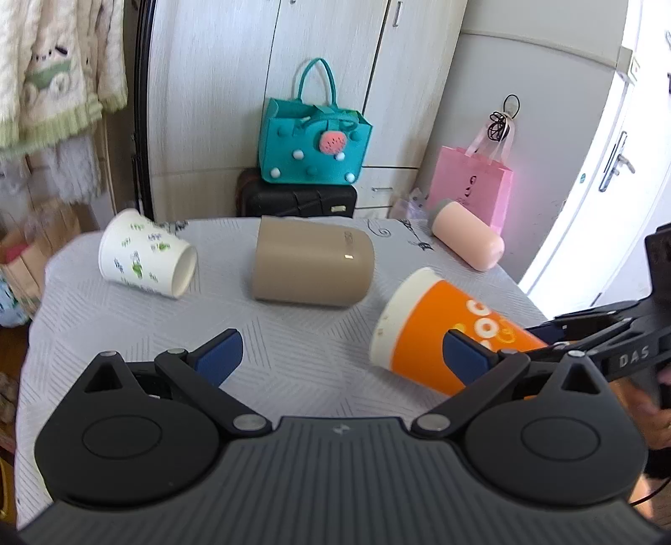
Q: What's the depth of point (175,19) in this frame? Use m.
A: Point (175,19) has a depth from the camera of 0.557 metres.
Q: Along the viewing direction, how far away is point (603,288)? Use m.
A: In this image, the depth of point (603,288) is roughly 1.219 metres.
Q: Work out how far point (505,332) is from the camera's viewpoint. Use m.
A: The distance between the lens and point (505,332) is 0.186 metres.
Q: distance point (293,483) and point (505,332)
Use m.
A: In the real scene, point (293,483) and point (505,332) are separated by 0.187 metres, point to point.
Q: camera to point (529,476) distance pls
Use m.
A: Point (529,476) appears at a camera distance of 0.038 metres.
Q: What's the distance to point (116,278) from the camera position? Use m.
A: The depth at point (116,278) is 0.237 metres.
